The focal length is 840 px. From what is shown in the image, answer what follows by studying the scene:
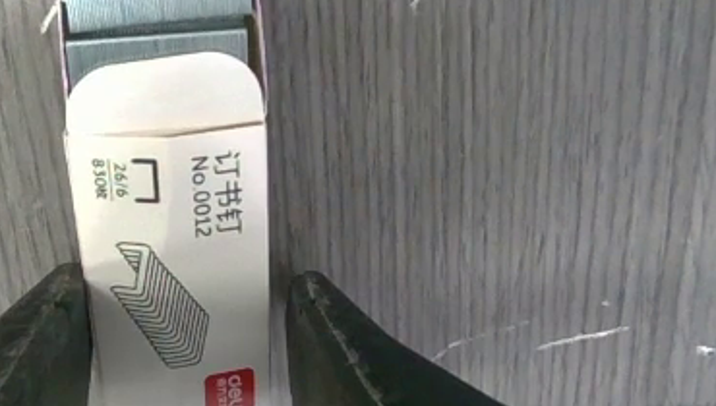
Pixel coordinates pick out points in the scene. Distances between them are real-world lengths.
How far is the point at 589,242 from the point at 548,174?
16 millimetres

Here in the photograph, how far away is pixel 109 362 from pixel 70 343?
0.02m

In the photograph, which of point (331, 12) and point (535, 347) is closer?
point (331, 12)

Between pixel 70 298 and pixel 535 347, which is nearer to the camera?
pixel 70 298

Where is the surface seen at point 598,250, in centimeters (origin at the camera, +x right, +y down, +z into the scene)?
(4.2, 0.8, 16.1)

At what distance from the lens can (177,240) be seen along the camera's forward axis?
124mm

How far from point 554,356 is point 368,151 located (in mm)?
57

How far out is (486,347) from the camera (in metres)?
0.17

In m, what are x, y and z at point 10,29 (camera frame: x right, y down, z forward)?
(-0.055, -0.027, 0.124)

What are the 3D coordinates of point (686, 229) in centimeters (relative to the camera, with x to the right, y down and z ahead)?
(5.7, 0.5, 16.3)

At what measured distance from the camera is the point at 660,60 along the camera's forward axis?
14.9 centimetres

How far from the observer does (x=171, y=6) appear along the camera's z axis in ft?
0.38

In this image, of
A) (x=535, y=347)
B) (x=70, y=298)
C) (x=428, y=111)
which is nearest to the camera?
(x=70, y=298)

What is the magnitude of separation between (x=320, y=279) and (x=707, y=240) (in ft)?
0.24

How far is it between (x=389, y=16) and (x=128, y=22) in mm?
43

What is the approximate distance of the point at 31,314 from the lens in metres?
0.11

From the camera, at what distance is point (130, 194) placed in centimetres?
11.9

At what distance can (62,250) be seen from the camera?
0.463ft

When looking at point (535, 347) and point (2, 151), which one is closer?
point (2, 151)

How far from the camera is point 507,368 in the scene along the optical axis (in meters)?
0.17

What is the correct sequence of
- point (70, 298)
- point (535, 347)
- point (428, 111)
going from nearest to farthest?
1. point (70, 298)
2. point (428, 111)
3. point (535, 347)

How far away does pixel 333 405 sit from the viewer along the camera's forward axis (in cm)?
9.5
